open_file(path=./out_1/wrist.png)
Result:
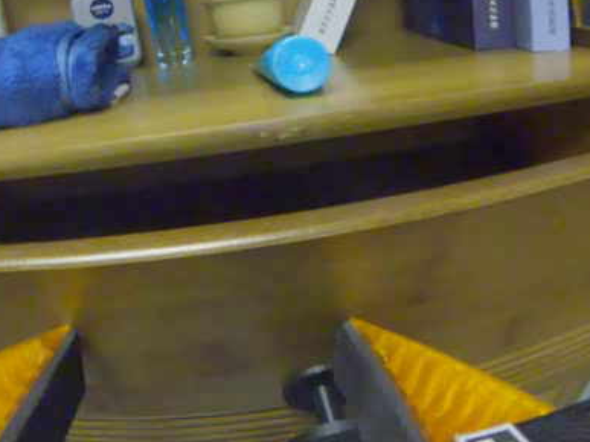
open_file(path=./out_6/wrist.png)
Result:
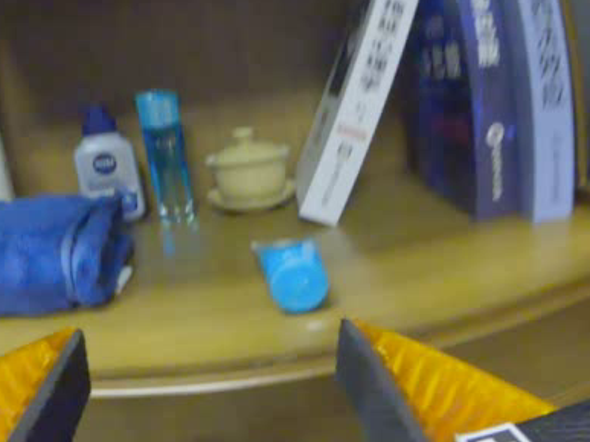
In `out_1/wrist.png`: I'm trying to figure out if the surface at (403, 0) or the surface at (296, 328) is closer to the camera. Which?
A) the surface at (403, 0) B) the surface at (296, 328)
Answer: B)
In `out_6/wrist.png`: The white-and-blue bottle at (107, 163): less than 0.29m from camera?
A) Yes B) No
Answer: B)
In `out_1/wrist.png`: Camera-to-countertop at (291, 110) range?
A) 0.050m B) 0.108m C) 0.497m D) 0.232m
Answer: D)
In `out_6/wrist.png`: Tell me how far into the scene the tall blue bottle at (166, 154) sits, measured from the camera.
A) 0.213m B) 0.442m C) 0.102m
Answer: B)
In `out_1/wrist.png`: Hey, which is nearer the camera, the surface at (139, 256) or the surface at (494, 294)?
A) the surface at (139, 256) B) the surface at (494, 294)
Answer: A)
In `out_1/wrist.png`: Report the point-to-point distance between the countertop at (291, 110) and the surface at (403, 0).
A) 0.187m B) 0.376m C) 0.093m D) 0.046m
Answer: B)
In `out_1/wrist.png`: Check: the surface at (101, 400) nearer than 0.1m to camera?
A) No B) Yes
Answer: A)
